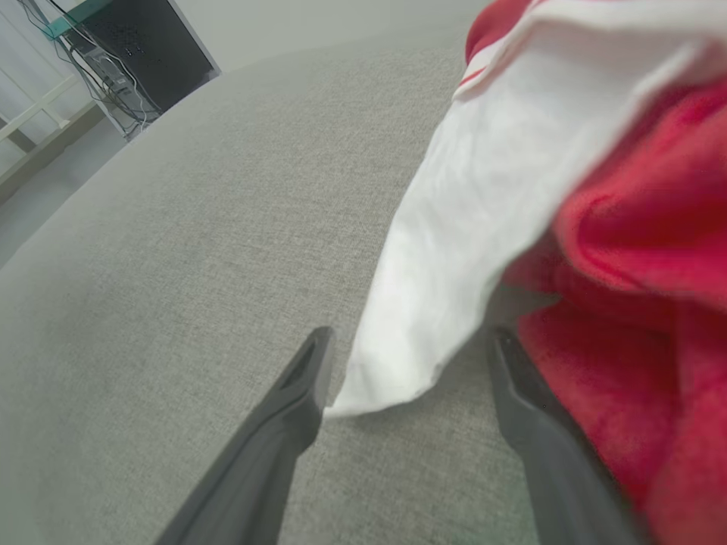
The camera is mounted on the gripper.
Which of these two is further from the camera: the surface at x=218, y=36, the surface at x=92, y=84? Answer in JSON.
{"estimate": "surface at x=92, y=84"}
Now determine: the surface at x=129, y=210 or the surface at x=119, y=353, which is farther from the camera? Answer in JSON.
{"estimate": "surface at x=129, y=210"}
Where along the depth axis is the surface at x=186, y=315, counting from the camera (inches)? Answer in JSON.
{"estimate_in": 7.7}
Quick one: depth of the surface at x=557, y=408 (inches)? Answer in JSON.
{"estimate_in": 2.8}
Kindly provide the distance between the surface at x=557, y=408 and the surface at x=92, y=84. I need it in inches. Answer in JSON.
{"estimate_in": 93.7}
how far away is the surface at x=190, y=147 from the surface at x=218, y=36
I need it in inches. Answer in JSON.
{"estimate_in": 31.5}
